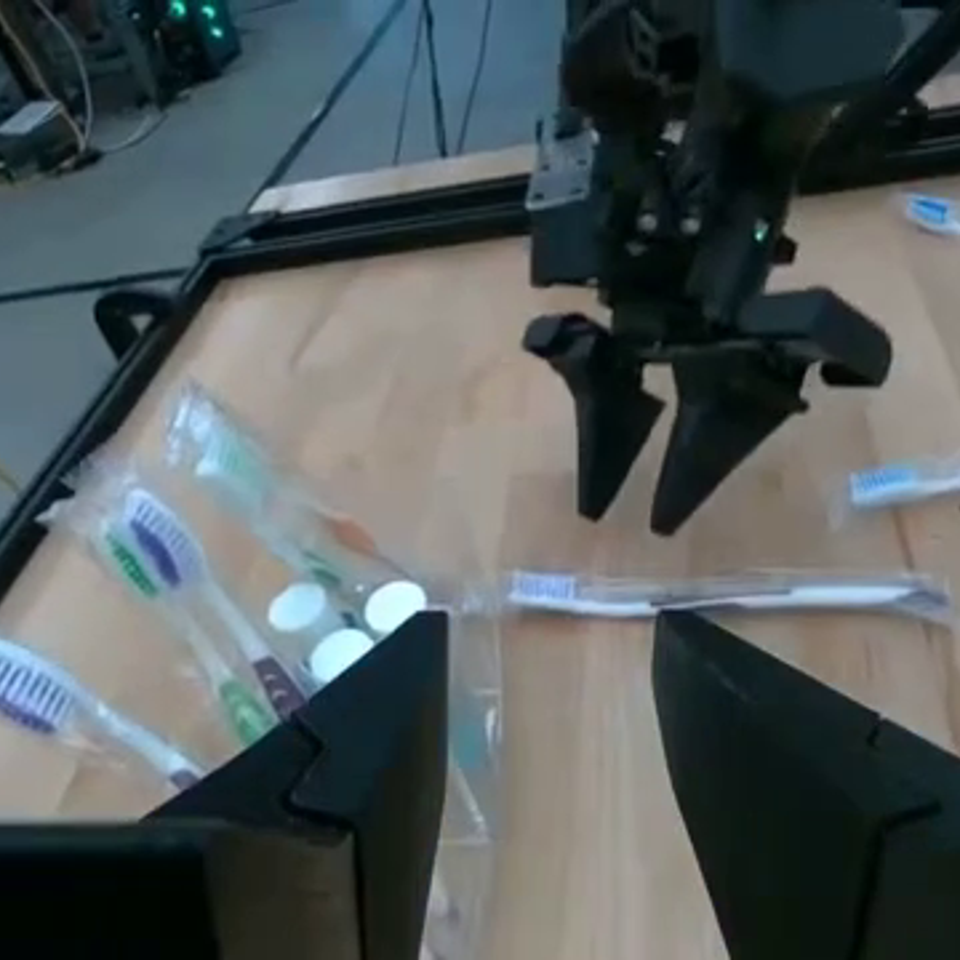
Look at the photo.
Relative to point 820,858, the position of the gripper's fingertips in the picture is higher.
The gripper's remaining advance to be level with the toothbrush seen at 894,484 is 28.8 cm.
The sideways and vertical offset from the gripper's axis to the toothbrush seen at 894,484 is 19.2 cm right and 8.2 cm down.
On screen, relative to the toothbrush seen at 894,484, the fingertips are lower.
